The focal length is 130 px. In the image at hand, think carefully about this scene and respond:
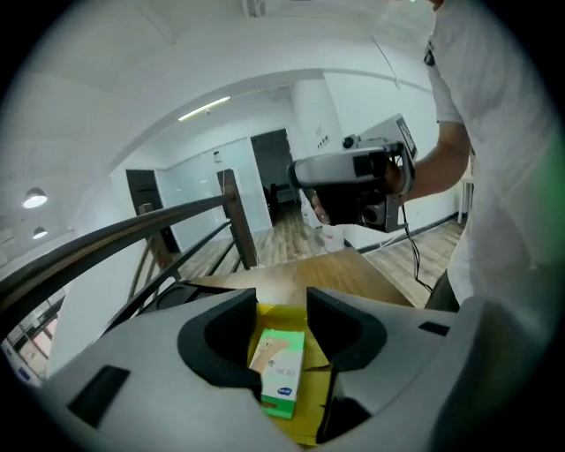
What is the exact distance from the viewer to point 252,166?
335.9 centimetres

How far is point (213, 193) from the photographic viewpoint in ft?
11.311

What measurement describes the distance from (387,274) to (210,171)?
13.900ft

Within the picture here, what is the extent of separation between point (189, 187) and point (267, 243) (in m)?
2.857

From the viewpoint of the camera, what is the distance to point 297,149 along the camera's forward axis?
10.606 ft

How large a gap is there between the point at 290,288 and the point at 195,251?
597 millimetres

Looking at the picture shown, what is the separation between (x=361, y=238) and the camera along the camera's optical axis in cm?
162.1

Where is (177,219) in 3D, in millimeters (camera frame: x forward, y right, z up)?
(542, -508, 27)

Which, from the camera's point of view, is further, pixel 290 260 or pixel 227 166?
pixel 227 166

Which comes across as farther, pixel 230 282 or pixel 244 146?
pixel 244 146

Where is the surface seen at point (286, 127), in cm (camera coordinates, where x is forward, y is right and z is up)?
(305.9, 8.9, 257.2)

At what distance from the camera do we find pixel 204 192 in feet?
11.198

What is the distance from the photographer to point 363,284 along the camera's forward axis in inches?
11.01

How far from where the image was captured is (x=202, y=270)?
2.242 meters

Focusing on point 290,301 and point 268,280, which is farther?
point 268,280

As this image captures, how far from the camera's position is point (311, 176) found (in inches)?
4.28

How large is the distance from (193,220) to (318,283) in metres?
3.955

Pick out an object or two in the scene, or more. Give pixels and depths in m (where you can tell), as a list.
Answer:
- brown wooden table [332, 270]: 0.363 m
- open yellow paper container [315, 390]
- small green-and-white cardboard package [281, 372]
